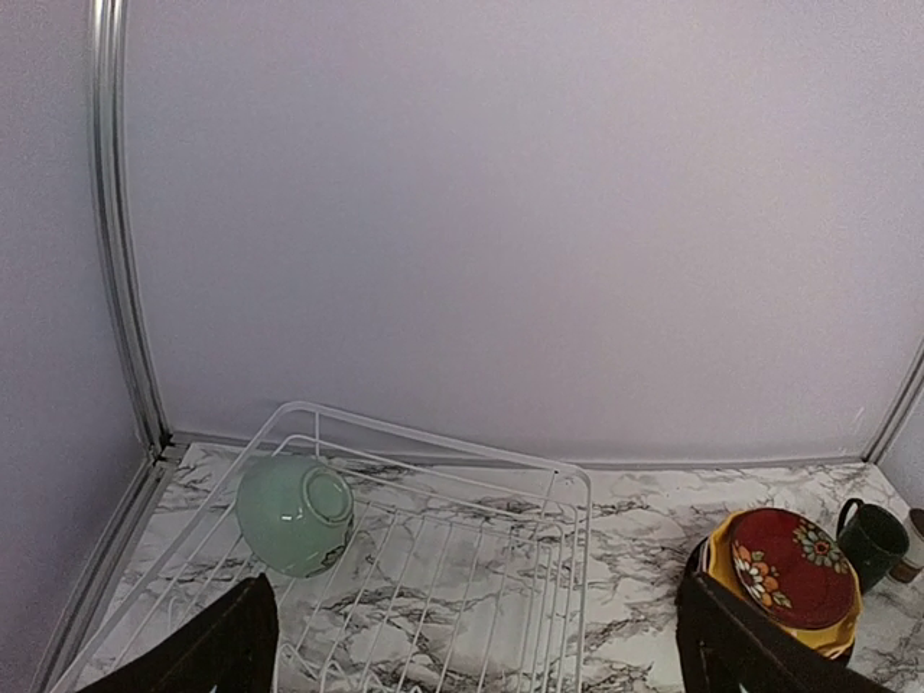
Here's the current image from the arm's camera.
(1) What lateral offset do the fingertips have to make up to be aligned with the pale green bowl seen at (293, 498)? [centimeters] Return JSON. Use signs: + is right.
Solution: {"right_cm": -14.9}
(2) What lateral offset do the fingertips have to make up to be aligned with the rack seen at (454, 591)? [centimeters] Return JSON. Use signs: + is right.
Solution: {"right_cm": -1.8}
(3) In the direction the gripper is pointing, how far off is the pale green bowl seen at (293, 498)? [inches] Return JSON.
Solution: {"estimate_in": 9.1}
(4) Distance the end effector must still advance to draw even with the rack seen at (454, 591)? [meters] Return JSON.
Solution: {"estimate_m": 0.238}
